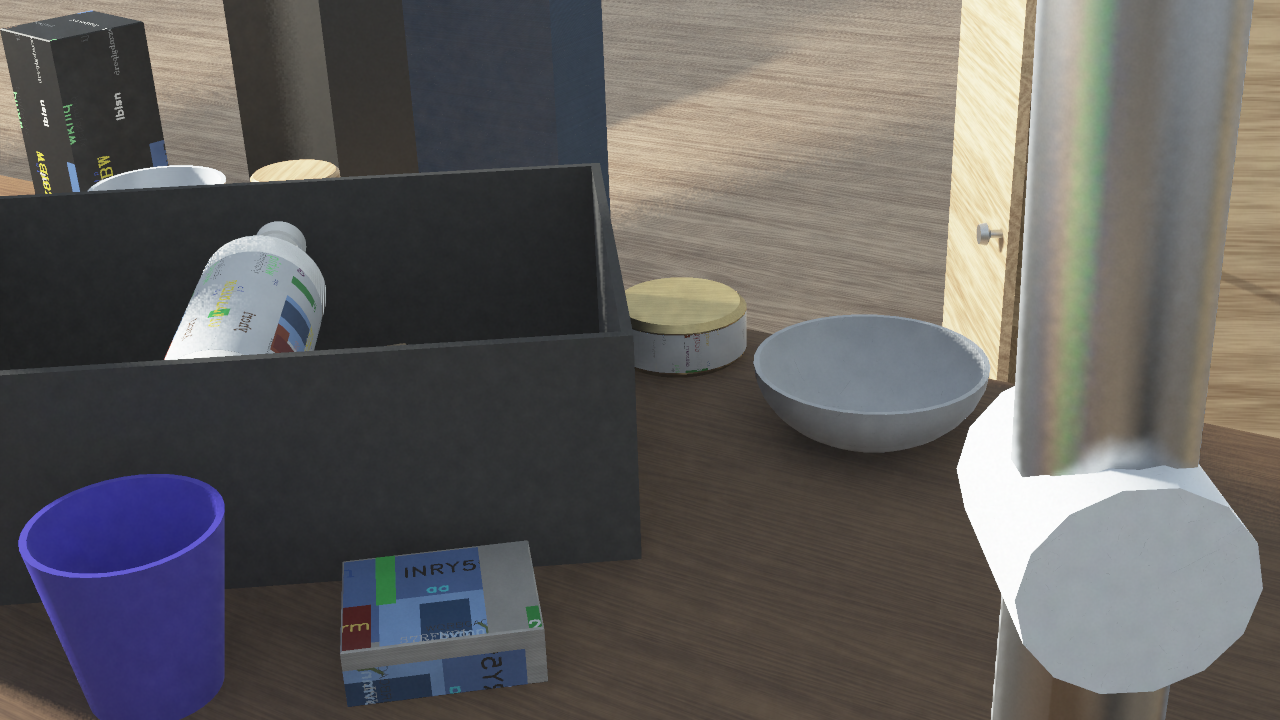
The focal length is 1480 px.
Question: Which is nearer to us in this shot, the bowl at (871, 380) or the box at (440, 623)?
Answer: Looking at the bowl at (871, 380) and the box at (440, 623), what sits nearer the lens is the box.

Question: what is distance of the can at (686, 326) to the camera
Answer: From the viewpoint of this photo, the can at (686, 326) is 89.3 centimeters away.

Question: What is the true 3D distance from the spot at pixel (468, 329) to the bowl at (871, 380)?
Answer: Taking depth into account, the spot at pixel (468, 329) and the bowl at (871, 380) are 25.7 centimeters apart.

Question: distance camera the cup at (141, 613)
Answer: Measured from the camera, the cup at (141, 613) is 58.9 centimeters away.

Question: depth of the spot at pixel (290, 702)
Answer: The camera sees the spot at pixel (290, 702) at a depth of 63.3 centimeters.

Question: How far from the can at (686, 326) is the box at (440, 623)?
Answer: Taking depth into account, the box at (440, 623) and the can at (686, 326) are 31.3 centimeters apart.

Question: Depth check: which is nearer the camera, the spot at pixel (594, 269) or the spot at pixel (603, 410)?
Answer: Between the spot at pixel (603, 410) and the spot at pixel (594, 269), the nearer to the camera turns out to be the spot at pixel (603, 410).

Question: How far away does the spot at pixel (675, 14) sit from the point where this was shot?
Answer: In this image, the depth of the spot at pixel (675, 14) is roughly 505.0 centimeters.

